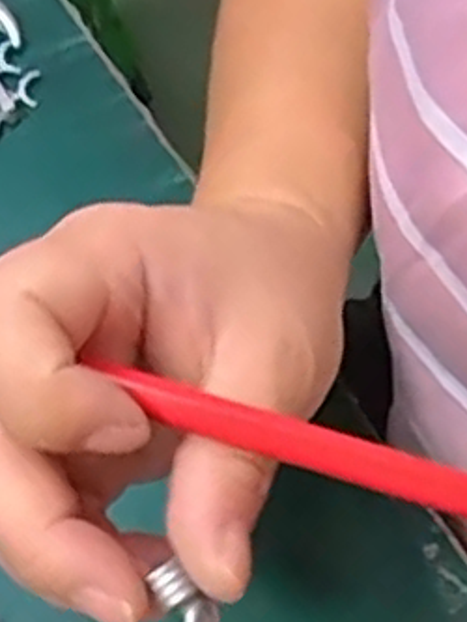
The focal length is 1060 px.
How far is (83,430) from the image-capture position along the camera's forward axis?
19.7 cm

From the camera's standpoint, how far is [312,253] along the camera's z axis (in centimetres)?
26.2

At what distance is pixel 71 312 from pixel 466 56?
9.8 centimetres

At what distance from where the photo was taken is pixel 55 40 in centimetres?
45.1

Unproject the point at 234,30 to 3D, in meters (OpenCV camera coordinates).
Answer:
(0.000, -0.087, 0.347)

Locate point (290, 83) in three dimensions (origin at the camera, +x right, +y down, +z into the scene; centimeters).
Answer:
(1.6, -6.5, 31.4)

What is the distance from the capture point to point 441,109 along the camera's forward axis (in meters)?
0.23

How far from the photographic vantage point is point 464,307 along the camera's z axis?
24.8 cm

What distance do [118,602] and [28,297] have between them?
59 mm

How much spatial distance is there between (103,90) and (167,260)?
0.23m

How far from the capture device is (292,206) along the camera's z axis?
0.897 ft

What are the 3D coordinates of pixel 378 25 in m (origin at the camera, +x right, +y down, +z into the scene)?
(0.038, -0.074, 0.287)

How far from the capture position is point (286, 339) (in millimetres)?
231

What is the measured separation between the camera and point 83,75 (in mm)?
441

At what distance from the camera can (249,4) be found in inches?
13.67
